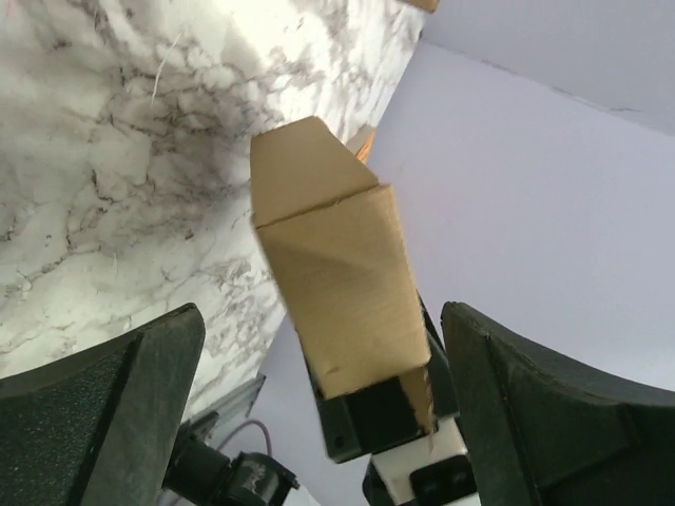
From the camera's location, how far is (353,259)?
6.30 inches

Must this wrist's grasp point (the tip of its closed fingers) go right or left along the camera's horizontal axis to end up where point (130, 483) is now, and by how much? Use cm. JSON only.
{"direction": "left", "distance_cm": 4.3}

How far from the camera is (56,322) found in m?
0.224

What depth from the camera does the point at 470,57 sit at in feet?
2.674

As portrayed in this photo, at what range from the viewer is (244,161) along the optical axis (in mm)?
344

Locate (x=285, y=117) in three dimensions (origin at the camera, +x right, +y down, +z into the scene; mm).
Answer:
(-52, -130, 381)

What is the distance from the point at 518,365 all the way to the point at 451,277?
722 mm

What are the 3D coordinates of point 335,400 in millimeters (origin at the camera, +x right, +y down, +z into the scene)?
(-4, 90, 261)

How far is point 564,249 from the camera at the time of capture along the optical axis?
76.7 centimetres

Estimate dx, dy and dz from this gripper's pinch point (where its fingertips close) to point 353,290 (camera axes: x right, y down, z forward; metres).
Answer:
(0.012, -0.006, 0.018)

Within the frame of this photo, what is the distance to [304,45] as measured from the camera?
0.350m

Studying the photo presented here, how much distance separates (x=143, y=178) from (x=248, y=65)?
11.1cm

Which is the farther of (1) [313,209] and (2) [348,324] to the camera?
(2) [348,324]

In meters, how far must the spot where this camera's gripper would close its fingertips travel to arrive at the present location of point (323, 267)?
0.018

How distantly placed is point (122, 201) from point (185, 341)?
13.7 centimetres

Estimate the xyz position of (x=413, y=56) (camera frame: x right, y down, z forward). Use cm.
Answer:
(14.6, -40.8, 83.0)

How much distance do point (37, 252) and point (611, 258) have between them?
2.794ft

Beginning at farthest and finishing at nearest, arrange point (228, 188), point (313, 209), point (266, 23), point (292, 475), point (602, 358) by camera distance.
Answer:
point (602, 358) > point (292, 475) > point (228, 188) > point (266, 23) > point (313, 209)

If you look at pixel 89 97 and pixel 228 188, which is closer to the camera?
pixel 89 97

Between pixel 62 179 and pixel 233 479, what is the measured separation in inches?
16.41

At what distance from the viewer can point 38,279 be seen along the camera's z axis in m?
0.200

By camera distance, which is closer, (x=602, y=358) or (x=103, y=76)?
(x=103, y=76)

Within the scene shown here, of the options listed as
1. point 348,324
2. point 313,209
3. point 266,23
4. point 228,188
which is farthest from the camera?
point 228,188

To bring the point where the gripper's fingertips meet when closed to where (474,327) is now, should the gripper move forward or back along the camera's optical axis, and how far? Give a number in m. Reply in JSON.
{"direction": "back", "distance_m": 0.034}

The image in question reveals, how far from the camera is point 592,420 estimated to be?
6.2cm

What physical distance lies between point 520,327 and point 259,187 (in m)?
0.705

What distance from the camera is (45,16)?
14.9cm
